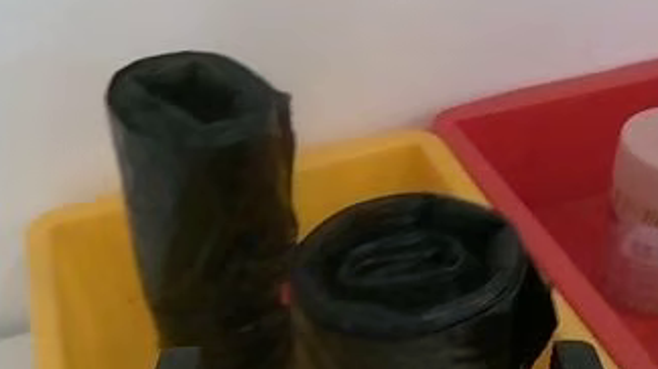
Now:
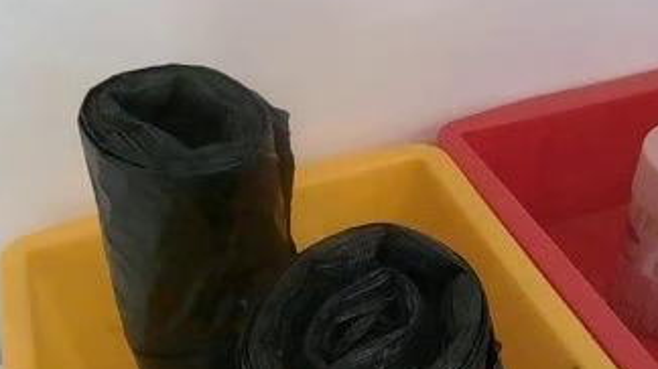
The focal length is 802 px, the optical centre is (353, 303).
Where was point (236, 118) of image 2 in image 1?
[244, 98]
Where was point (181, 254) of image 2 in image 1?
[196, 219]
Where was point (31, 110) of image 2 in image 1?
[53, 94]
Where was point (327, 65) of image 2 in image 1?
[328, 55]
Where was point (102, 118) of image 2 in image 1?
[127, 97]
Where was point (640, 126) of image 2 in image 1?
[620, 115]
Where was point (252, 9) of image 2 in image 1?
[259, 2]
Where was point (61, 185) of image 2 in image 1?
[80, 165]
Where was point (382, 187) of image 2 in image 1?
[379, 170]
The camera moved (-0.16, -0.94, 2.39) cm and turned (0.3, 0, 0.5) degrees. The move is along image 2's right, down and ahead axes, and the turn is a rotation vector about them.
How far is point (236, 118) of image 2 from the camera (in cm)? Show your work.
In image 1: (244, 98)
Lens distortion: small
Corrected for the turn = (244, 98) rotated by (-0.3, 0, -0.5) degrees = (242, 103)
Parallax in y = 103 - 118 = -15 px
Pixels from centre = 103 - 303 = -200 px
Depth = (focal length × move down - pixels from centre × move ahead) / parallax = (802 × (-0.94) - (-200) × 2.39) / (-15) = (-753.88 - (-478)) / (-15) = -275.88 / (-15) = 18.4 cm
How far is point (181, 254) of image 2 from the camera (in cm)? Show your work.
In image 1: (196, 219)
Lens distortion: small
Corrected for the turn = (196, 219) rotated by (-0.3, 0, -0.5) degrees = (195, 225)
Parallax in y = 225 - 254 = -29 px
Pixels from centre = 225 - 303 = -78 px
Depth = (focal length × move down - pixels from centre × move ahead) / parallax = (802 × (-0.94) - (-78) × 2.39) / (-29) = (-753.88 - (-186.42)) / (-29) = -567.46 / (-29) = 19.6 cm
